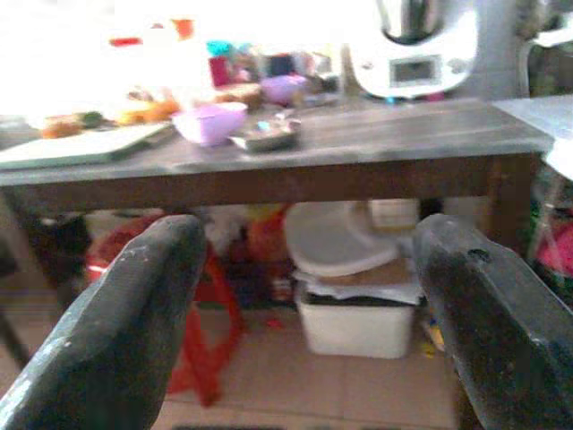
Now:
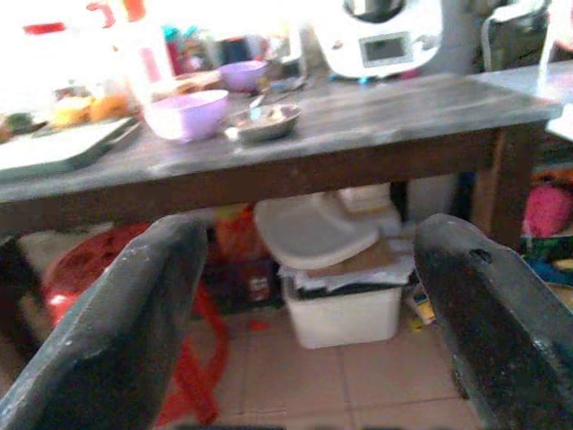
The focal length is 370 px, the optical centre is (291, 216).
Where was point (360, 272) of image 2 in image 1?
[373, 286]
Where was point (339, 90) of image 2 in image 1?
[367, 107]
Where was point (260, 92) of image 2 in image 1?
[292, 105]
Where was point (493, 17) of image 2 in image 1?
[537, 42]
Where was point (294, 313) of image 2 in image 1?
[304, 317]
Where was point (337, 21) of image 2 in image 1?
[372, 42]
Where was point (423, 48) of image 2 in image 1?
[453, 72]
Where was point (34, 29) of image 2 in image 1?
[115, 42]
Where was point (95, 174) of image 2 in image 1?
[127, 166]
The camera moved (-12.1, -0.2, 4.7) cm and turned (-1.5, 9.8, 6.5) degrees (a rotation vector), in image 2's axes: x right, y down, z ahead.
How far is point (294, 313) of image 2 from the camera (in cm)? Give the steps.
Same point in image 1: (304, 317)
Lens distortion: small
Corrected for the turn = (304, 317) rotated by (1.5, -9.8, -6.5) degrees = (252, 309)
Shift in x = 252 - 294 = -42 px
Pixels from centre = 252 - 291 = -39 px
Depth = (focal length * move right - pixels from centre * move ahead) / shift = (370 * (-12.1) - (-39) * 4.7) / (-42) = (-4477 - (-183.3)) / (-42) = -4293.7 / (-42) = 102.2 cm
